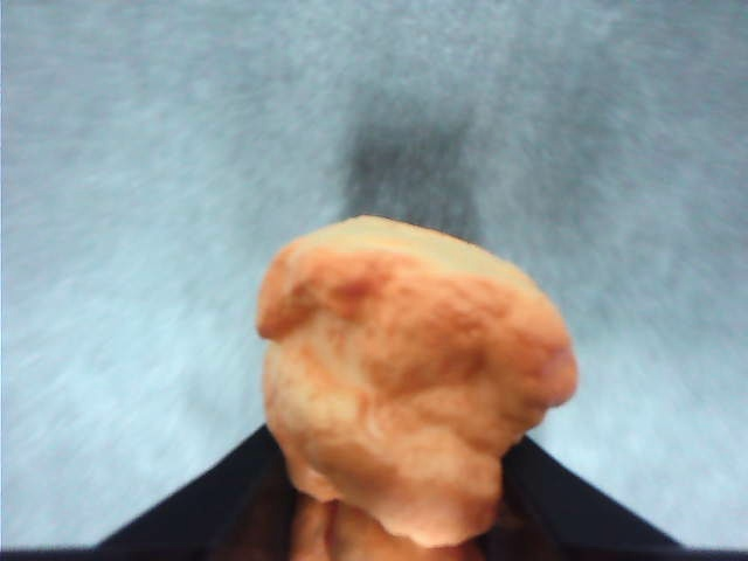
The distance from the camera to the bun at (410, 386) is 77 mm.
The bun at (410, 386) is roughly 46 mm across.
